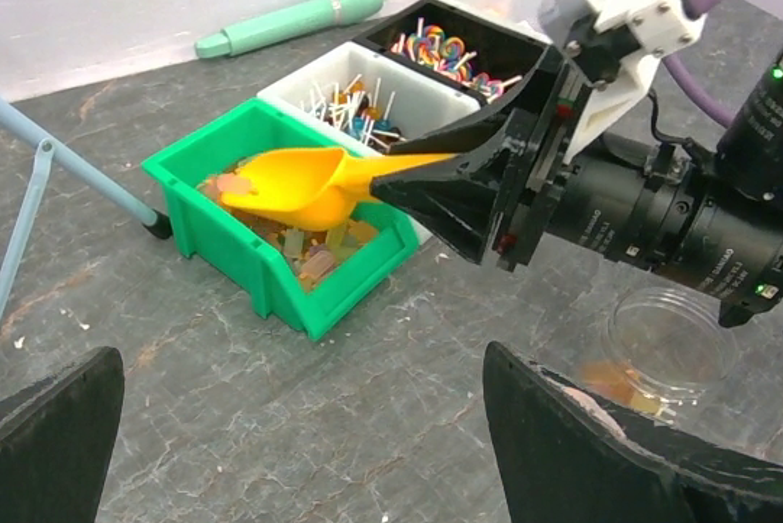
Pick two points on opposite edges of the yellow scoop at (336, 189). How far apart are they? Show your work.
Real span ≈ 5.5 cm
Endpoints: (336, 148), (336, 225)
Span in pixels = 225 − 148 = 77 px
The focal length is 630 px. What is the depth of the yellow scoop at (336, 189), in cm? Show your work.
Depth = focal length × real span ÷ span in pixels = 630 × 5.5 ÷ 77 = 45.0 cm
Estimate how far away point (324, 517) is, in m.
0.375
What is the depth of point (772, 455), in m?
0.398
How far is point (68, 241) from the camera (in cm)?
52.4
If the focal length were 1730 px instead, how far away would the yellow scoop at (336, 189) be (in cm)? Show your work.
Depth = focal length × real span ÷ span in pixels = 1730 × 5.5 ÷ 77 = 123.6 cm
